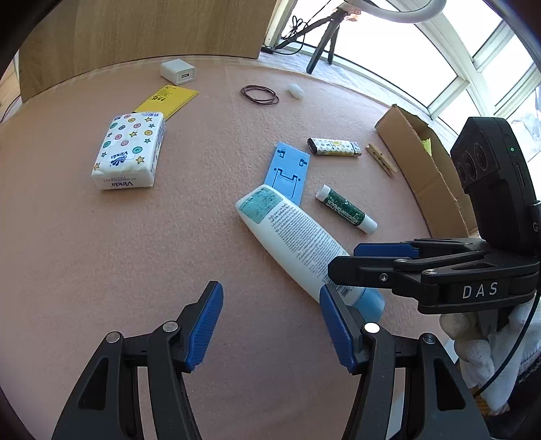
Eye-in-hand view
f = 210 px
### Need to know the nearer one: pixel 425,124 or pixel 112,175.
pixel 112,175

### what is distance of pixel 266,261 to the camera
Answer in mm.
159 millimeters

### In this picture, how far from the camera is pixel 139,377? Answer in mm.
94 millimeters

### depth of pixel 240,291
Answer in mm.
144 millimeters

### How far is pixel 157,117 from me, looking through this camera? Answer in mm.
147 millimeters

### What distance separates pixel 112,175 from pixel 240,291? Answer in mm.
133 millimeters

